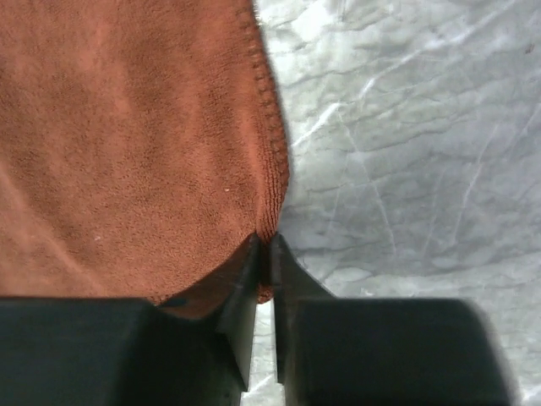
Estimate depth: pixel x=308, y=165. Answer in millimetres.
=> Estimated at 134 mm.
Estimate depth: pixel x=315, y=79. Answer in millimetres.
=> Estimated at 120 mm.
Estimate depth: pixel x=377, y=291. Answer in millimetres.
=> Estimated at 154 mm.
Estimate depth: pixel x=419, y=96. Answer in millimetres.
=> Estimated at 117 mm.
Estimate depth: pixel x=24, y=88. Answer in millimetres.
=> Estimated at 136 mm.
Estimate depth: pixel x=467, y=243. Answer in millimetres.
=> Estimated at 136 mm.
